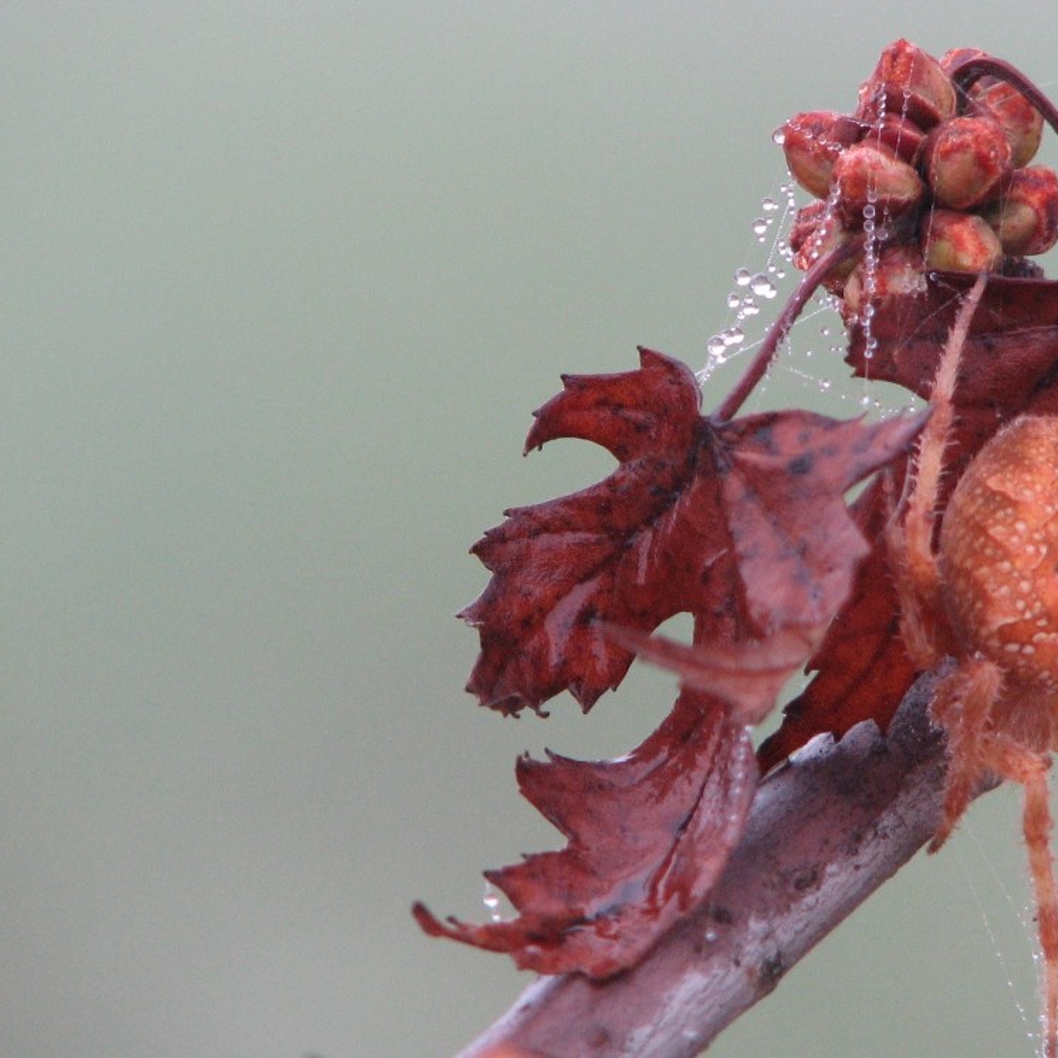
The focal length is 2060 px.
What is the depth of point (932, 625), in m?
0.092
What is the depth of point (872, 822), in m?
0.090
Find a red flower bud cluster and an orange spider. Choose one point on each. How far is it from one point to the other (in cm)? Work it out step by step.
Red flower bud cluster: at (922, 176), depth ≈ 9.7 cm
Orange spider: at (1044, 622), depth ≈ 8.8 cm
Gap in the image plane ≈ 2.1 cm
Depth gap = 9.7 − 8.8 = 0.9 cm
Distance = √(gap in the image plane² + depth gap²) = √(2.1² + 0.9²) = 2.3 cm
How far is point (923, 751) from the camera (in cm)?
9.2
